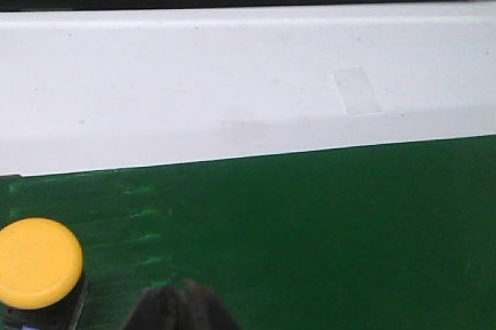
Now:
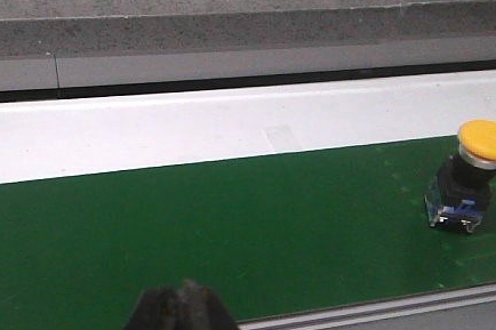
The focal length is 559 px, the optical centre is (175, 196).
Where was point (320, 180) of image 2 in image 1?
[416, 189]
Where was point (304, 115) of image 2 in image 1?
[383, 53]
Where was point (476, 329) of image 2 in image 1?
out of view
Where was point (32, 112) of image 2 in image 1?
[42, 30]
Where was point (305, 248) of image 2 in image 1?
[395, 295]
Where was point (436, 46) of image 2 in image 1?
out of view
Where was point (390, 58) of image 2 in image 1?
out of view
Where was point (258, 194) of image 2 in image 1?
[337, 207]
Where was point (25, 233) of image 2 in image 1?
hidden
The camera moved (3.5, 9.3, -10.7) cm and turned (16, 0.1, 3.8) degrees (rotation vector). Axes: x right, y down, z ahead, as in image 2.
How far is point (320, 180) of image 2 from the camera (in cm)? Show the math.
Same point in image 1: (416, 189)
Lens distortion: small
Corrected for the turn = (416, 189) rotated by (-16, -0.1, -3.8) degrees = (427, 332)
Parallax in y = 332 − 180 = 152 px
Pixels from centre = 332 − 196 = 136 px
Depth = (focal length × move down − pixels from centre × move ahead) / parallax = (559 × 9.3 − 136 × (-10.7)) / 152 = (5198.7 − (-1455.2)) / 152 = 6653.9 / 152 = 43.8 cm
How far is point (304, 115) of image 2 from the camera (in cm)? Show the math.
Same point in image 1: (383, 53)
Lens distortion: small
Corrected for the turn = (383, 53) rotated by (-16, -0.1, -3.8) degrees = (370, 199)
Parallax in y = 199 − 115 = 84 px
Pixels from centre = 199 − 196 = 3 px
Depth = (focal length × move down − pixels from centre × move ahead) / parallax = (559 × 9.3 − 3 × (-10.7)) / 84 = (5198.7 − (-32.1)) / 84 = 5230.8 / 84 = 62.3 cm
